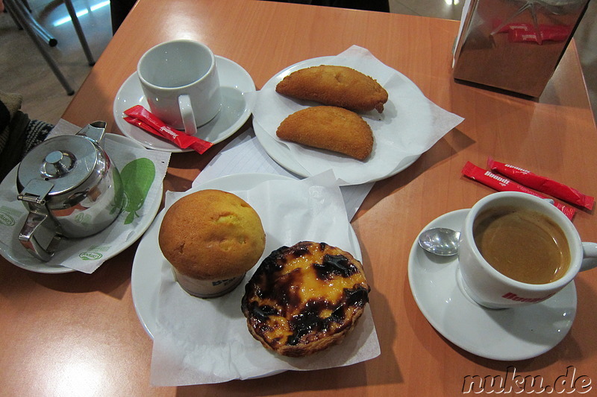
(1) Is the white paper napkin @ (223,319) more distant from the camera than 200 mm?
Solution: Yes
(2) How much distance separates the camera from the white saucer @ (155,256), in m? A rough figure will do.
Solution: 0.44
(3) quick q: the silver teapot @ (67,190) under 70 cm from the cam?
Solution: Yes
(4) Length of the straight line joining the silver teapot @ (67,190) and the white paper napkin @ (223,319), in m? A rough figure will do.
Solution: 0.16
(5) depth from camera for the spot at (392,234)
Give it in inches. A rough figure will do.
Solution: 19
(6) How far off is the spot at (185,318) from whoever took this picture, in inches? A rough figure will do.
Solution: 16
